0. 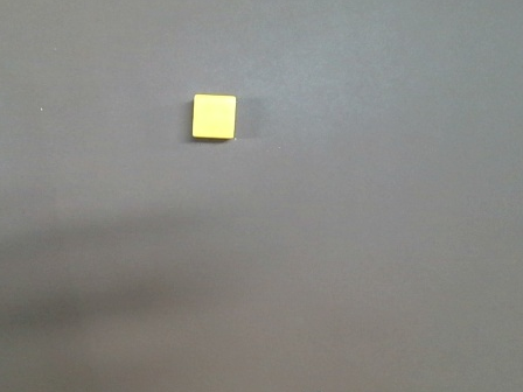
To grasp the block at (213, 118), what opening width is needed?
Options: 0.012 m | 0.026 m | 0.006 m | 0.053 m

0.053 m

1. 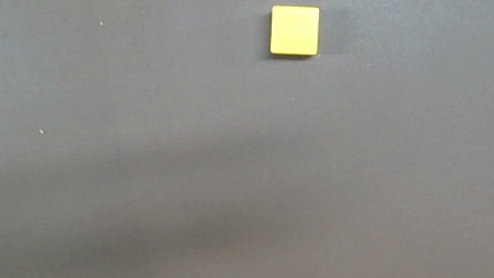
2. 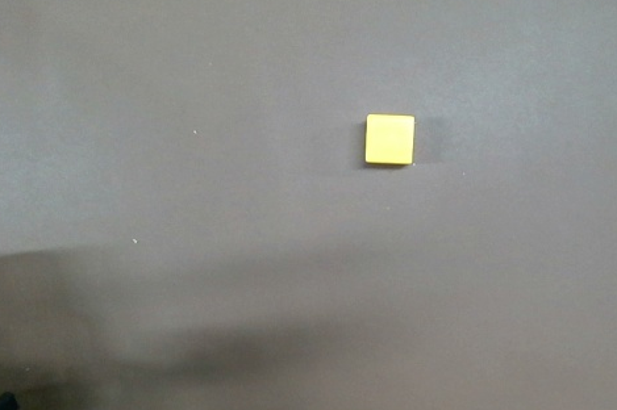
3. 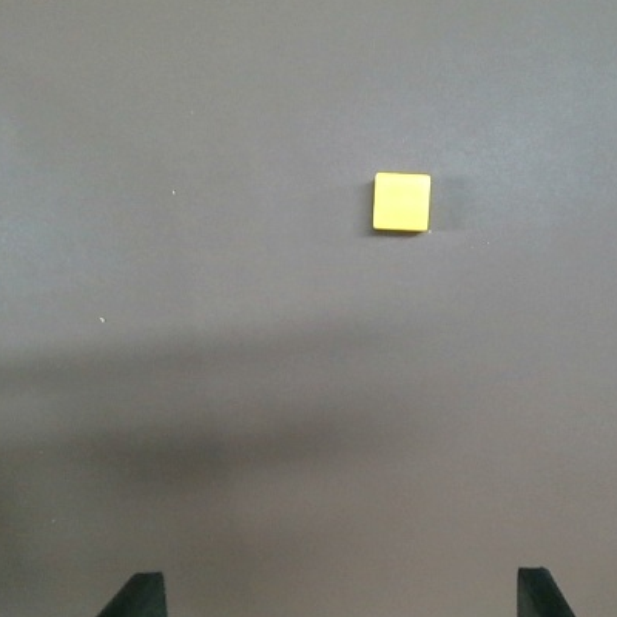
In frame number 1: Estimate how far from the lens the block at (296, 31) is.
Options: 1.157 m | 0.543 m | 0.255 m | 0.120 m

0.543 m

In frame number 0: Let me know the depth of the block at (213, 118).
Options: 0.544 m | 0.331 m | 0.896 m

0.544 m

